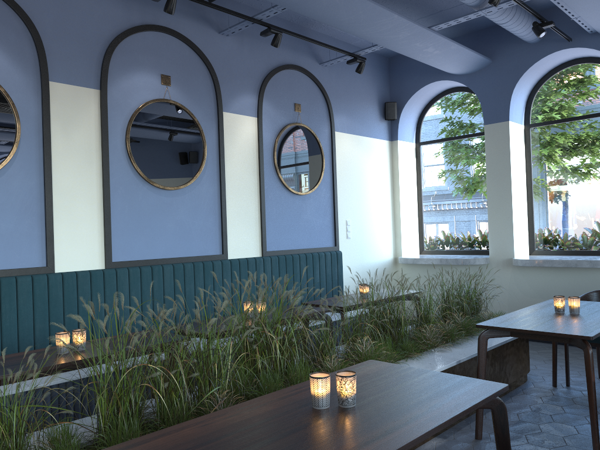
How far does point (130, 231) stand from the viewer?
4606 millimetres

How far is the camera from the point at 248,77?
5.65 metres

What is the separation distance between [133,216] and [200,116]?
49.2 inches

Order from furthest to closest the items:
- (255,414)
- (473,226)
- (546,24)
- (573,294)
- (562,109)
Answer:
1. (473,226)
2. (562,109)
3. (573,294)
4. (546,24)
5. (255,414)

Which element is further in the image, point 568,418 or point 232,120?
point 232,120

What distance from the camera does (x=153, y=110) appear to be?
480 centimetres

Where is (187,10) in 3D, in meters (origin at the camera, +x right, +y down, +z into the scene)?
(-1.11, -2.11, 5.12)

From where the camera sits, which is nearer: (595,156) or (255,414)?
(255,414)

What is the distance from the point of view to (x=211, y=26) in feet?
17.4

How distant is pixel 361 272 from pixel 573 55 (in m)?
3.68

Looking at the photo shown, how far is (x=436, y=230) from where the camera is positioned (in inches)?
301

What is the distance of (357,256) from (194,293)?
263 centimetres

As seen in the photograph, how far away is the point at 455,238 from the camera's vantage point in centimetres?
744

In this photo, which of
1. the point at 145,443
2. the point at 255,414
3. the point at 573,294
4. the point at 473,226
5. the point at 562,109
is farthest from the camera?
the point at 473,226

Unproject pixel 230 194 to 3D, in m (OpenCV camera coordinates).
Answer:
(-0.72, -0.32, 5.42)

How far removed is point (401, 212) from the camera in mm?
7519

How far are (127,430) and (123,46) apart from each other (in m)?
3.55

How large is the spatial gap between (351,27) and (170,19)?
175 cm

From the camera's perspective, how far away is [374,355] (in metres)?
3.29

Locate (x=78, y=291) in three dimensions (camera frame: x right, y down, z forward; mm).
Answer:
(-1785, 535, 4182)

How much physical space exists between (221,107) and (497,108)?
347 centimetres

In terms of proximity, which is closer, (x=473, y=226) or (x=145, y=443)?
(x=145, y=443)

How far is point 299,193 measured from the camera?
613cm
